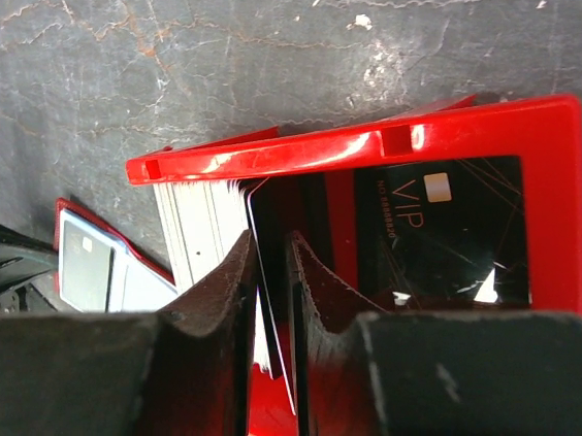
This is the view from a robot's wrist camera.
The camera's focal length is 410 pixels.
the black VIP card at 441,224 lateral offset from jaws: Right 2.7 in
gripper advance to level with the black VIP card at 441,224: 0.4 in
